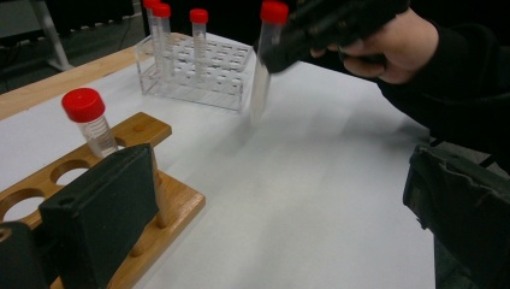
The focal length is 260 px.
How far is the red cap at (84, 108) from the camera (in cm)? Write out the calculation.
True size: about 2.1 cm
Edge pixels: (75, 90), (91, 120)
Size in the image = sqrt((91 - 75)^2 + (120 - 90)^2) = 34 px
Distance = focal length * true size / size in the image = 260 * 2.1 / 34 = 16.1 cm
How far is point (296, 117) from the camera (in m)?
0.40
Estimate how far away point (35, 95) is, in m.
0.40
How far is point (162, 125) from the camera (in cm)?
21.5
